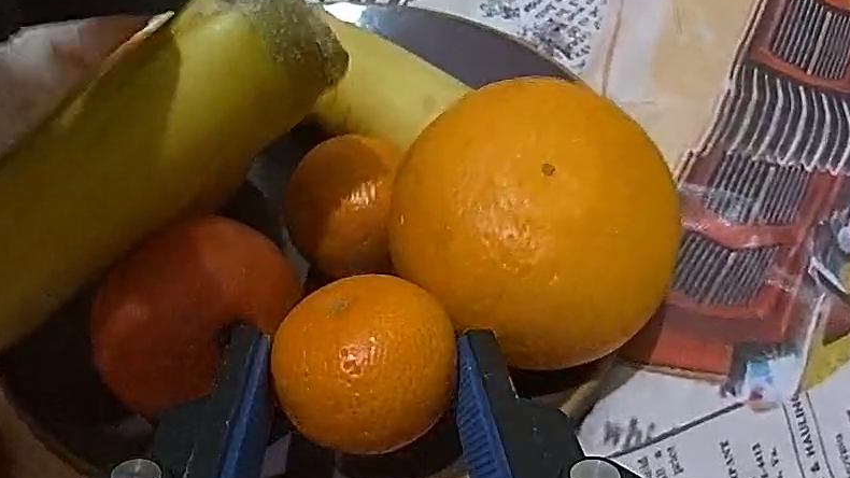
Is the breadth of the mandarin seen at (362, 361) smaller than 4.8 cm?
yes
